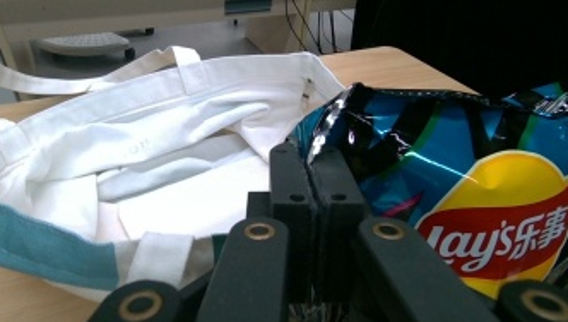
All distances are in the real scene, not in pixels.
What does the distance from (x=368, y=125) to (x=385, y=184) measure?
0.060ft

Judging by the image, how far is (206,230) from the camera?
31.3 cm

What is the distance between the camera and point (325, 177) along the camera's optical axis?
0.093 meters

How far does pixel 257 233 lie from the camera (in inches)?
2.87

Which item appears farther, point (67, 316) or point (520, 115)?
point (67, 316)

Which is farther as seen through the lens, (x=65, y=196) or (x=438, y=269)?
(x=65, y=196)

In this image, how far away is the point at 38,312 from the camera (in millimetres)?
246

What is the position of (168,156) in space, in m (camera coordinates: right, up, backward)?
(-0.111, 0.004, -0.351)

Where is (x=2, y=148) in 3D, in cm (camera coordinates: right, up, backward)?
(-20.8, 0.9, -26.1)

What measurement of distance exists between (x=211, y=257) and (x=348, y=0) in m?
1.720

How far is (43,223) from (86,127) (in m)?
0.179

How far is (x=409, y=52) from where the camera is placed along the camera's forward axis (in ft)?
5.137

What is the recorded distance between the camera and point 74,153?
1.051ft

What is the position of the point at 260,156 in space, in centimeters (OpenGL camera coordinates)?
(-2.4, 0.4, -38.1)

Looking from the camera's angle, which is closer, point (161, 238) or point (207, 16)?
point (161, 238)

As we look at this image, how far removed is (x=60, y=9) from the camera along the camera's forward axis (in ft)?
3.896

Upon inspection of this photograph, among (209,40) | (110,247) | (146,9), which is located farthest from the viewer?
(209,40)

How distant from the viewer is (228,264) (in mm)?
63

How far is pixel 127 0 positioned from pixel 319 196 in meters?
1.438

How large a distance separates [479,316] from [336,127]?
7.1 cm

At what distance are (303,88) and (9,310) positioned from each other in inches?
11.68

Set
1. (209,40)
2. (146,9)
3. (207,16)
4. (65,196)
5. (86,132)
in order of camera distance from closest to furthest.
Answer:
(65,196) → (86,132) → (146,9) → (207,16) → (209,40)

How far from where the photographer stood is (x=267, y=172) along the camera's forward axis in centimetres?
36.6
